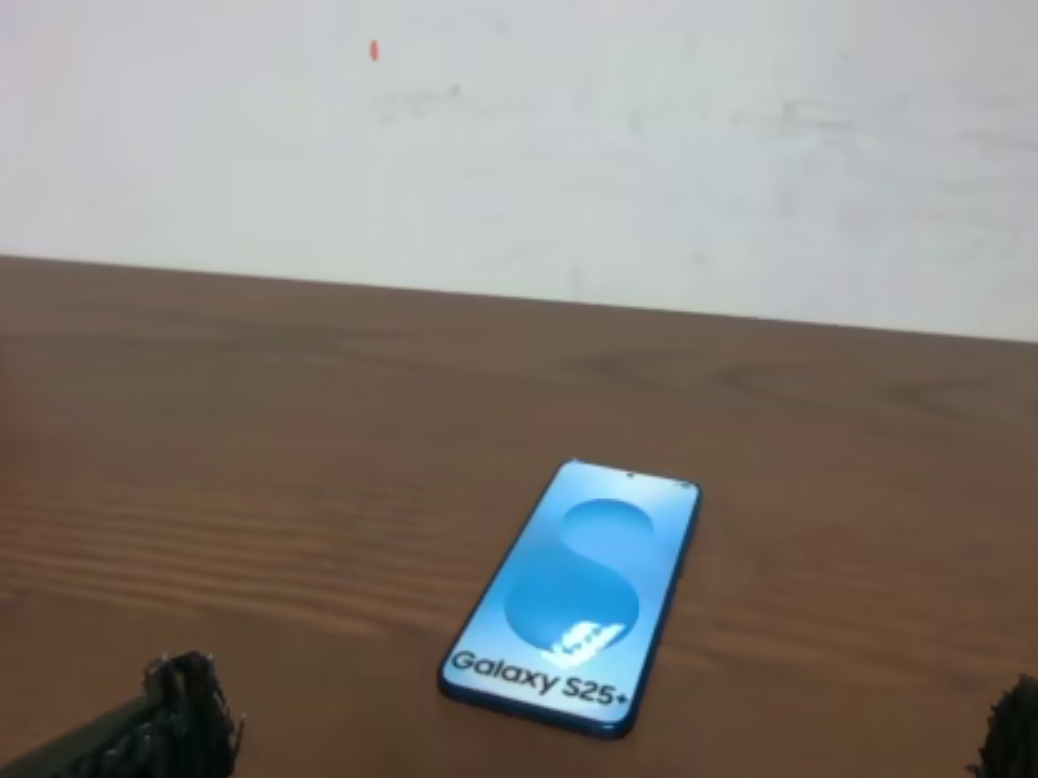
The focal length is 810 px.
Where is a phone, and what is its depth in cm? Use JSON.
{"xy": [552, 652], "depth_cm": 30.9}
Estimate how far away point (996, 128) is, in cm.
52.6
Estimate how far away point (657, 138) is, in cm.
54.4
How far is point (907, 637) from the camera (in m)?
0.338
